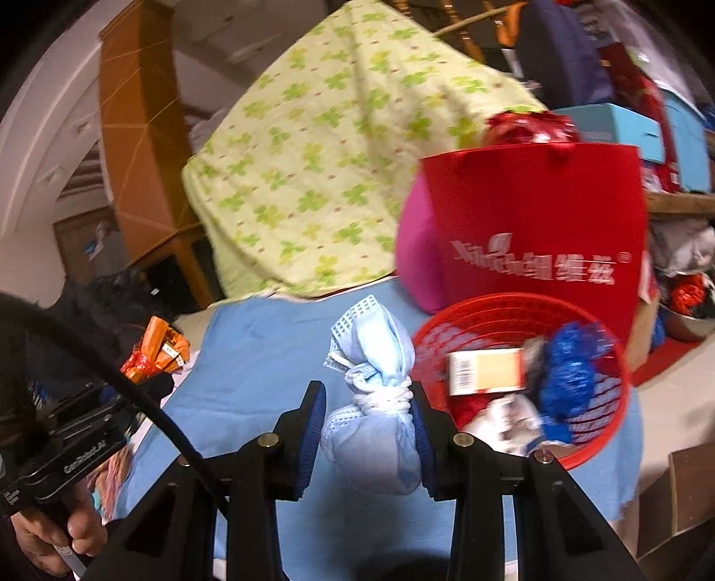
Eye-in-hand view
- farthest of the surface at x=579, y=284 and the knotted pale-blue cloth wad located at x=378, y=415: the surface at x=579, y=284
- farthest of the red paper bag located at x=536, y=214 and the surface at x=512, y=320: the surface at x=512, y=320
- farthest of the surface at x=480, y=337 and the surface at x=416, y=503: the surface at x=480, y=337
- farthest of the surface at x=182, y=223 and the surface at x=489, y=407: the surface at x=182, y=223
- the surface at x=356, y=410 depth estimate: 11.6 centimetres
